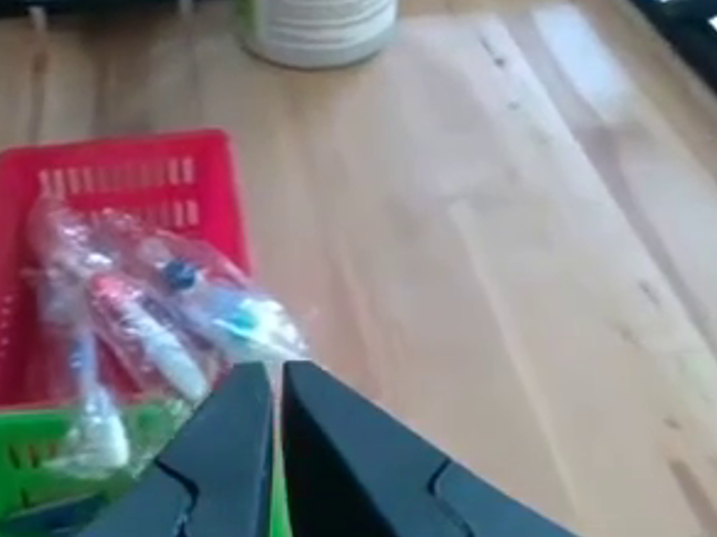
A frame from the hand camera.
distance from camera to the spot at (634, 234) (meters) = 0.43
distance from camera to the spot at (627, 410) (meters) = 0.35
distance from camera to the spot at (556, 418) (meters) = 0.35
